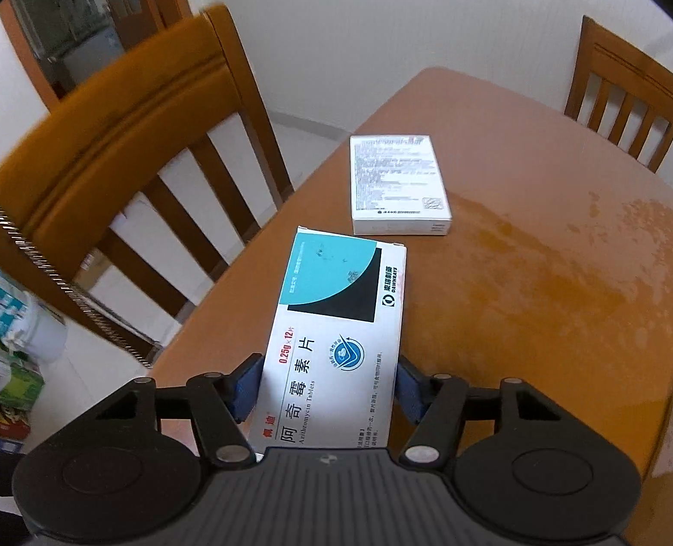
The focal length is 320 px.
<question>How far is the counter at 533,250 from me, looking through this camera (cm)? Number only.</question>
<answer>22.4</answer>
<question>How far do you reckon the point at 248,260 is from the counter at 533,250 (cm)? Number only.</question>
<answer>22.6</answer>
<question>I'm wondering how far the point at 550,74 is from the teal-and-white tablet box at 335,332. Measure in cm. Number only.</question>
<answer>102.8</answer>
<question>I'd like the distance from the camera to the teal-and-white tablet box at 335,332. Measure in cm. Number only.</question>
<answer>13.3</answer>
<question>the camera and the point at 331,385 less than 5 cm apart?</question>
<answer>No</answer>
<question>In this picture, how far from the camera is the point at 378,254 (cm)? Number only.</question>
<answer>15.2</answer>
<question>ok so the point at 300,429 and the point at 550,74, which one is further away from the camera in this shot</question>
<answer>point at 550,74</answer>
